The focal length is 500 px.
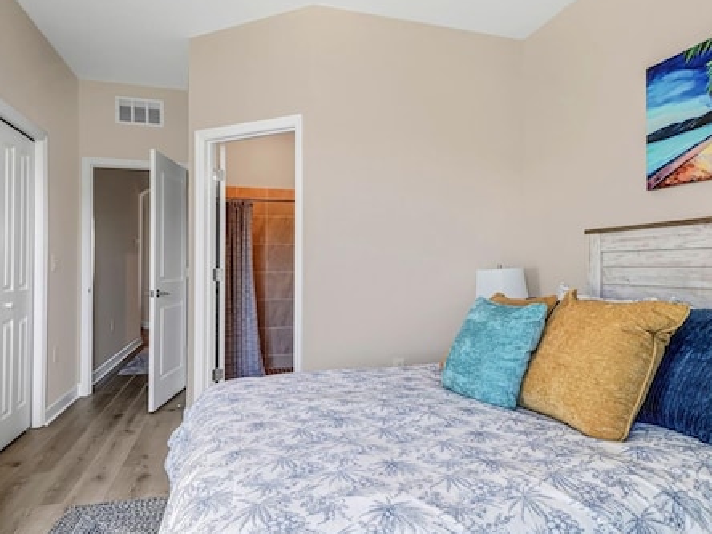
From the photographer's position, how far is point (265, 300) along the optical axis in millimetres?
4929

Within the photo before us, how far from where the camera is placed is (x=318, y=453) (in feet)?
4.03

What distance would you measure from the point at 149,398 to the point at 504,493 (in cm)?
325

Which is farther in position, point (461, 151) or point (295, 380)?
point (461, 151)

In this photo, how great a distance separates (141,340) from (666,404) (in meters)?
6.89

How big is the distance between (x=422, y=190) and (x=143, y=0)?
192cm

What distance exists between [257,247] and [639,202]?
11.5 ft

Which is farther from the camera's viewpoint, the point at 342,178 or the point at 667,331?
the point at 342,178

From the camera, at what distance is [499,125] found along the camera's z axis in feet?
10.6

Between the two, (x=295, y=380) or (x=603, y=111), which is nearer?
(x=295, y=380)

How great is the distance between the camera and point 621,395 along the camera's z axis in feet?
4.43

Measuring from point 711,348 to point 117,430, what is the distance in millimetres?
3390

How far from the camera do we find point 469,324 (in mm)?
1962

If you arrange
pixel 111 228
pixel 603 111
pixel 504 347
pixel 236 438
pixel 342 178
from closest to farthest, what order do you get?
pixel 236 438 < pixel 504 347 < pixel 603 111 < pixel 342 178 < pixel 111 228

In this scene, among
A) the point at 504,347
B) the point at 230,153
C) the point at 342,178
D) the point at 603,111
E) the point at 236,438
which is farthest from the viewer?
the point at 230,153

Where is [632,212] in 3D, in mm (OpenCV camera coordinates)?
(1346, -264, 2338)

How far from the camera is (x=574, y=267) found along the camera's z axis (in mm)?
2709

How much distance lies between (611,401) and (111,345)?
550 centimetres

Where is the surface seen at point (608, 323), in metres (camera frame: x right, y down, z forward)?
(0.79, 0.18, 1.50)

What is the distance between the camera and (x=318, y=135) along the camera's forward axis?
10.1 feet

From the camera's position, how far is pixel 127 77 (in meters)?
4.20

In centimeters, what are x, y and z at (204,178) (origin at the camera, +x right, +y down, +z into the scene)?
(-97, -56, 337)

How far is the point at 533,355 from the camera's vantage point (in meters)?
1.71
